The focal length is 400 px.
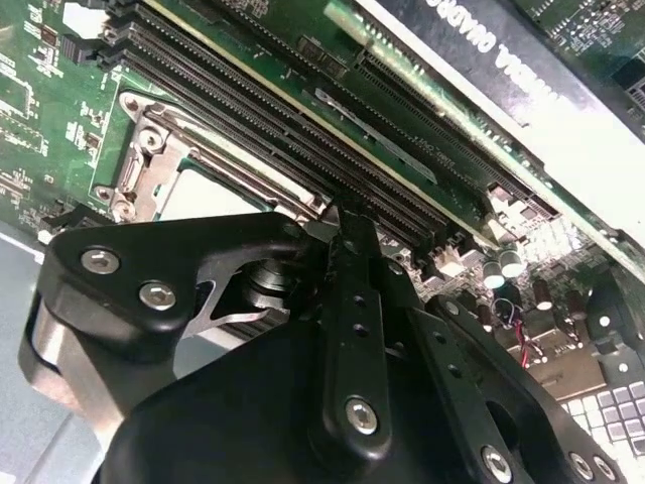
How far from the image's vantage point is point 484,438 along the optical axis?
6.7cm

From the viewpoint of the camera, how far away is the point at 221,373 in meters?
0.066

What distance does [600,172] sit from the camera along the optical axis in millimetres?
62

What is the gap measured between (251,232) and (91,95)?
101 millimetres

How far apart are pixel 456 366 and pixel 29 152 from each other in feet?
0.641

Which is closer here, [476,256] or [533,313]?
[476,256]

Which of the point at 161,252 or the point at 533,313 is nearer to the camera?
the point at 161,252

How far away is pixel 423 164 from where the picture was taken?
0.146 metres

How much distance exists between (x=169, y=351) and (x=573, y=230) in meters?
0.151

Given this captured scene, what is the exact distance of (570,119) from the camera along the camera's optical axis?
0.190 feet

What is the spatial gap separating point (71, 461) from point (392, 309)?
6.71 inches

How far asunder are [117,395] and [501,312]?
0.156 m

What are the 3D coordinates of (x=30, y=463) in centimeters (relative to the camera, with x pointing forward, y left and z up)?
(16.9, 12.4, -9.6)

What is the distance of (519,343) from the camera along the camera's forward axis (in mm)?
172

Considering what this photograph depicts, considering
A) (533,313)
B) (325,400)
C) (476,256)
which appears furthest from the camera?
(533,313)

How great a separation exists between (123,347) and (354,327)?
0.140ft

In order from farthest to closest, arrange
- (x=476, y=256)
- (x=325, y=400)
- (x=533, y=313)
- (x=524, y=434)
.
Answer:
1. (x=533, y=313)
2. (x=476, y=256)
3. (x=524, y=434)
4. (x=325, y=400)

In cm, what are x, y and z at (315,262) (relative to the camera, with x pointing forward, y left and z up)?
(12.2, 0.1, -0.7)

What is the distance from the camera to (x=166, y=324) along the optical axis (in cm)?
6.7

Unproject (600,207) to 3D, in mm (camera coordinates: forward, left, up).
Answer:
(66, -46, 5)

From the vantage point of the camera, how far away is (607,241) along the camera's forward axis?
0.227 ft

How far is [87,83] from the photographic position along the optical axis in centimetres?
14.8

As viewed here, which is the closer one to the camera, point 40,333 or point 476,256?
point 40,333
